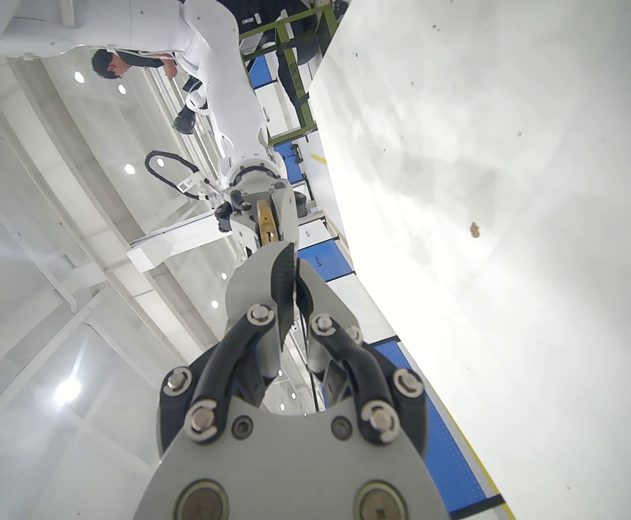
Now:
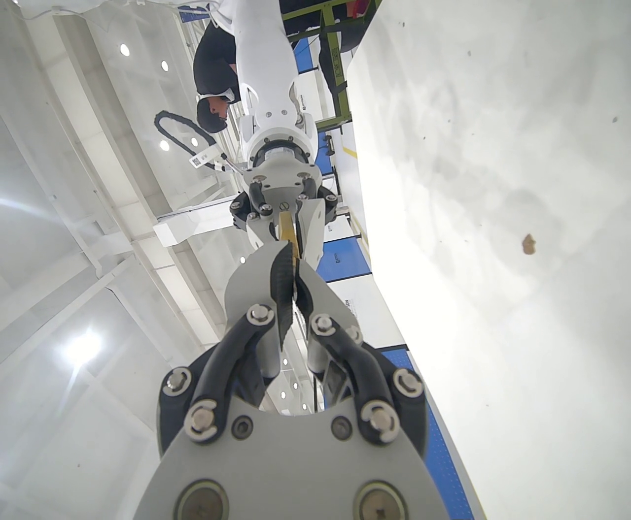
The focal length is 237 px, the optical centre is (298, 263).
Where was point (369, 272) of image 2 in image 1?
[352, 271]
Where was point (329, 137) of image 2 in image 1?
[296, 145]
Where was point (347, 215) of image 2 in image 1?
[322, 219]
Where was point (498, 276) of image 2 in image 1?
[458, 258]
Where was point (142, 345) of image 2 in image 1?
[129, 378]
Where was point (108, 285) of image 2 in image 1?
[85, 320]
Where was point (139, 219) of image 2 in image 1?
[111, 247]
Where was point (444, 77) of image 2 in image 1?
[395, 100]
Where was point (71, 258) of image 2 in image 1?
[42, 297]
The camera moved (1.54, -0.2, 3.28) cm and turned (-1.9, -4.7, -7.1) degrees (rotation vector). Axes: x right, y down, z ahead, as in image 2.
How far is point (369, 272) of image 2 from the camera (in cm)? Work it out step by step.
Match in image 1: (352, 271)
Lens distortion: small
With the camera's turn undone = (352, 271) rotated by (1.9, 4.7, 7.1) degrees = (372, 271)
Disparity in x = 372 - 369 = 3 px, too small to triangulate
Depth: about 375.4 cm
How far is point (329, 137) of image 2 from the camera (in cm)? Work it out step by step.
Match in image 1: (296, 145)
Lens distortion: small
With the camera's turn undone = (296, 145) rotated by (1.9, 4.7, 7.1) degrees = (331, 136)
Disparity in x = 331 - 329 = 2 px, too small to triangulate
Depth: about 531.5 cm
